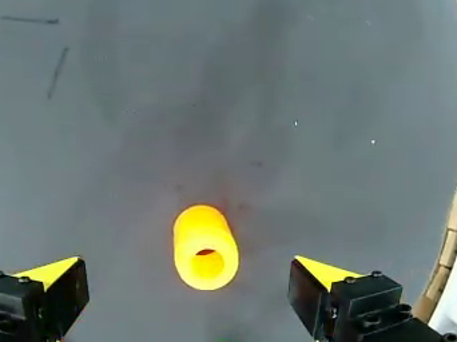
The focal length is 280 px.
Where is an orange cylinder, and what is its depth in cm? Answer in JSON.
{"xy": [203, 242], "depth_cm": 11.2}
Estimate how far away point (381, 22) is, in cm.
16.1
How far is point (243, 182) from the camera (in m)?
0.164
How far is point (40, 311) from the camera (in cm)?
6.4
